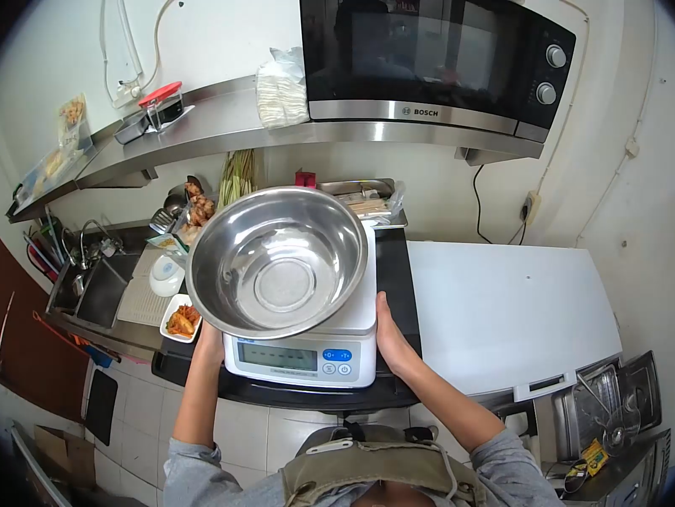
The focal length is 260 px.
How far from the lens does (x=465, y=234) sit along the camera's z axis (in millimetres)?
1021

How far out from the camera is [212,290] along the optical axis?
322 mm

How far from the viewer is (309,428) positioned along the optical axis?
1.201 metres

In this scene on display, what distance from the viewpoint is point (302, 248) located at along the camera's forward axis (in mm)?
417

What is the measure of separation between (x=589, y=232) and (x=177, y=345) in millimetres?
1715

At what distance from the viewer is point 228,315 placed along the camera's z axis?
12.86 inches

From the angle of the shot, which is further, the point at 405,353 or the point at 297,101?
the point at 297,101

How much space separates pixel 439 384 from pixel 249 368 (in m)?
0.286

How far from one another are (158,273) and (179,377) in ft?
2.163

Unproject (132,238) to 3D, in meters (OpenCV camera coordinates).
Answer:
(-1.045, -0.073, 1.006)

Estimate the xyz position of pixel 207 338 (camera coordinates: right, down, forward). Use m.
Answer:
(-0.195, 0.125, 0.335)

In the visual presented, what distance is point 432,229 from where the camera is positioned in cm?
97.6

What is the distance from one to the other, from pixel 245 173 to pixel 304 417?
4.206ft

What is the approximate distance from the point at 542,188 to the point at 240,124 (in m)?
1.115

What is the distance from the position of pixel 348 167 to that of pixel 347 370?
647 millimetres

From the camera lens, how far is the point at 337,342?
1.163ft

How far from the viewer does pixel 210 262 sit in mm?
324

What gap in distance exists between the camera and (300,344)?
0.360m

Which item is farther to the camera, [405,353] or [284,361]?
[284,361]

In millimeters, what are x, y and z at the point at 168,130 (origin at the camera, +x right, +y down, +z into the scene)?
(-415, -295, 475)
